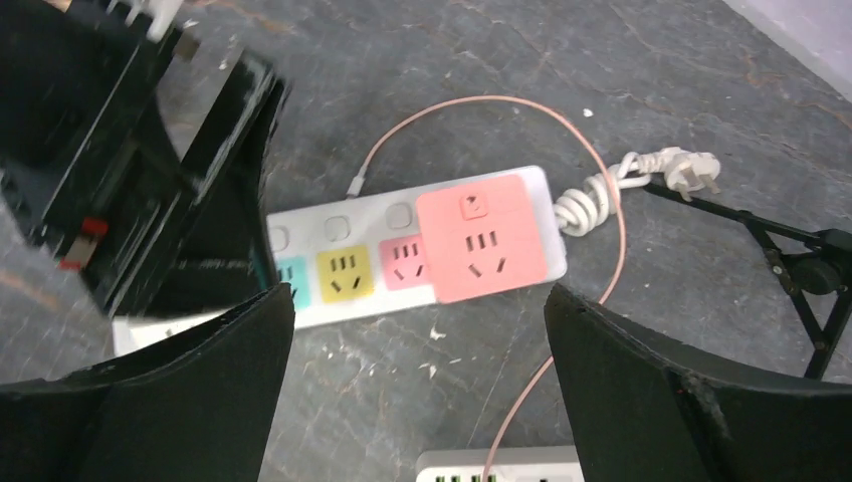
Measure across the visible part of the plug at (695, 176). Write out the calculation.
True span ≈ 3.4 cm
Edge pixels: (664, 176), (716, 176)
Span in pixels = 716 − 664 = 52 px
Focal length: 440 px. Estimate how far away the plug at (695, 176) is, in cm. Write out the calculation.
Depth = focal length × true span ÷ span in pixels = 440 × 3.4 ÷ 52 = 28.8 cm
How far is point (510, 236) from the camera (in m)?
0.23
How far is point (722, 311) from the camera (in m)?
0.31
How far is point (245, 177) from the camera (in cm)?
16.1
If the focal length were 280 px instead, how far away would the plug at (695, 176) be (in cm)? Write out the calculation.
Depth = focal length × true span ÷ span in pixels = 280 × 3.4 ÷ 52 = 18.3 cm
